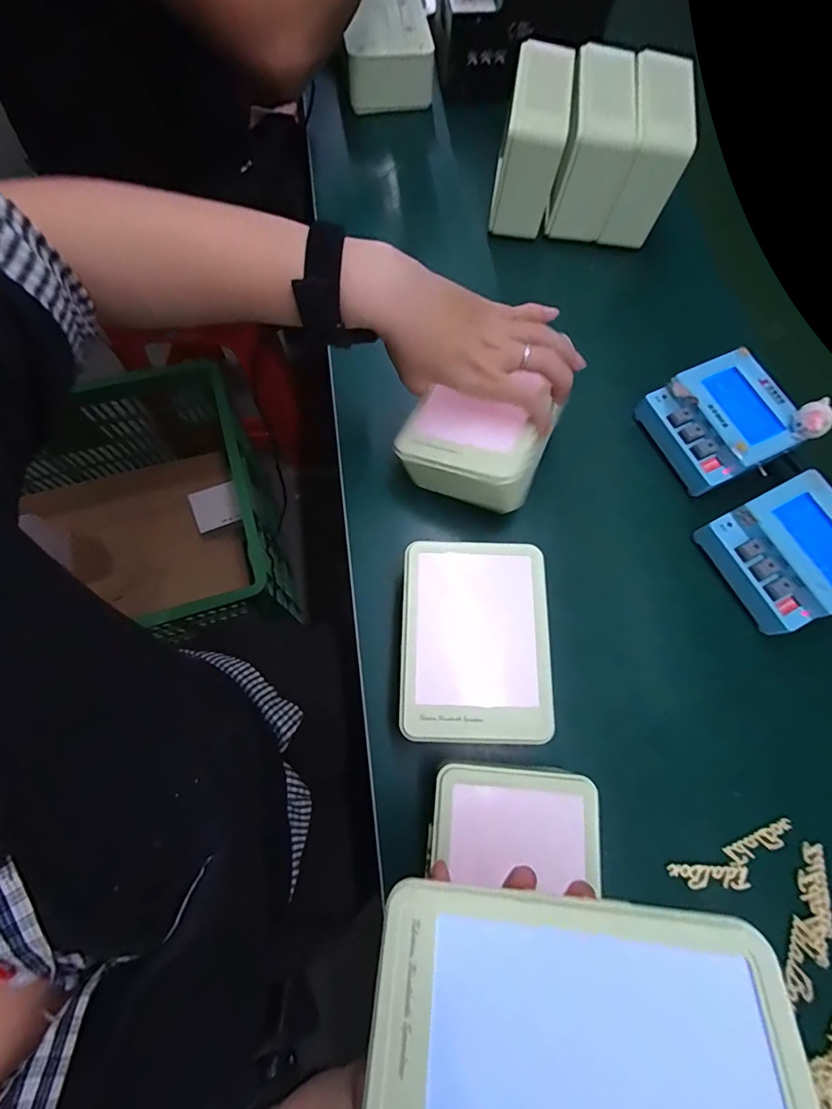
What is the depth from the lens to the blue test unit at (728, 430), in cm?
40.6
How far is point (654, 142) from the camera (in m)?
0.444
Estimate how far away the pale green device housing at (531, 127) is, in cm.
46.8
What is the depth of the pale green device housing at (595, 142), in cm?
47.5
